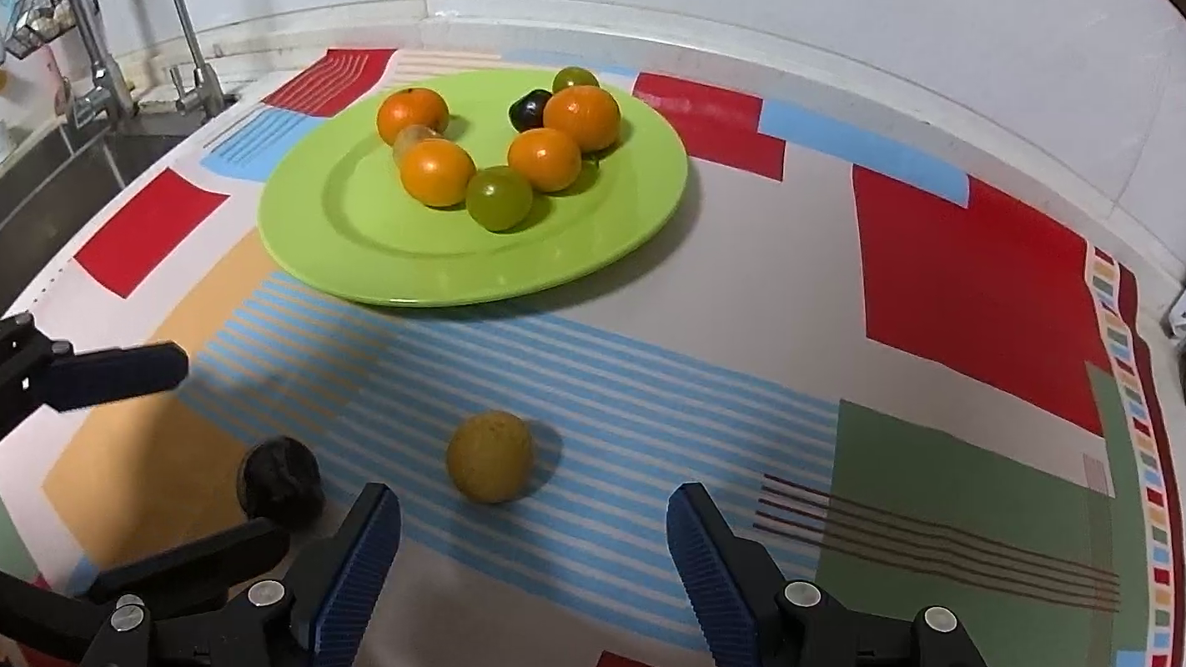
Q1. Considering only the image's vertical axis, to reach the green plate at pixel <609, 245>, which way does the tan round fruit at pixel <489, 455> need to move?
A1. up

Q2. Tell me whether the green plate at pixel <609, 245> needs to go down or up in the image to reach the dark fruit at pixel <278, 475>.
A2. down

Q3. Against the dark fruit at pixel <278, 475>, is the tan round fruit at pixel <489, 455> positioned right or left in this shot?
A3. right

